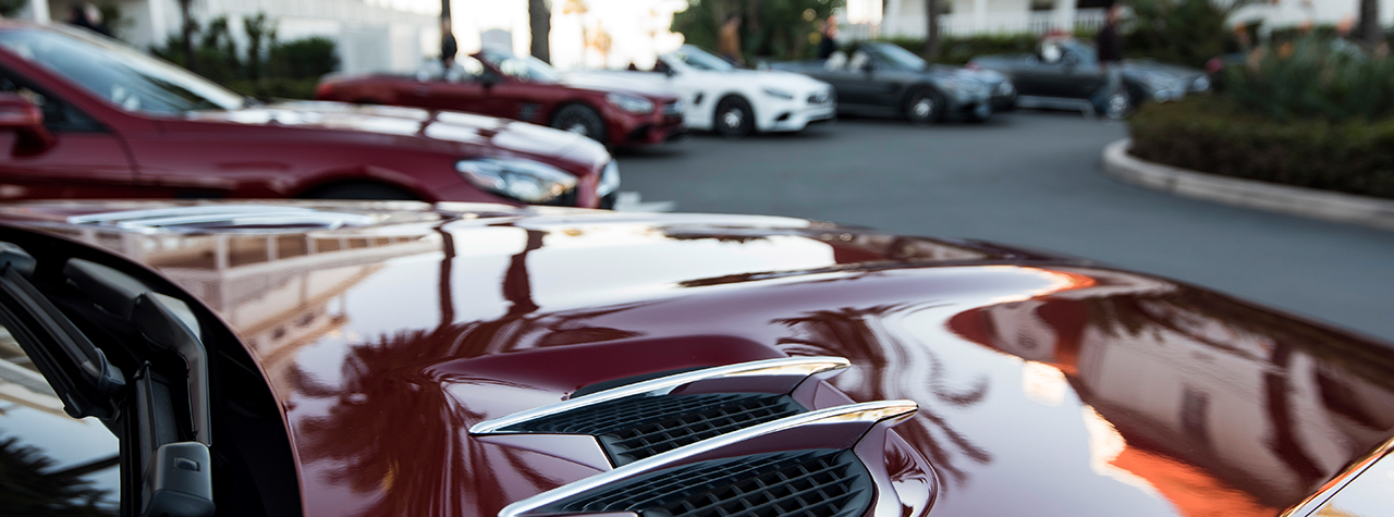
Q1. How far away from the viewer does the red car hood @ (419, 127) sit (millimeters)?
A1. 2794 mm.

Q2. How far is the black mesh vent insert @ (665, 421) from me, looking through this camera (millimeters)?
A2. 965 mm.

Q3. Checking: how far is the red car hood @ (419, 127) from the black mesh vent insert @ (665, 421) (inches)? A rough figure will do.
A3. 78 in.

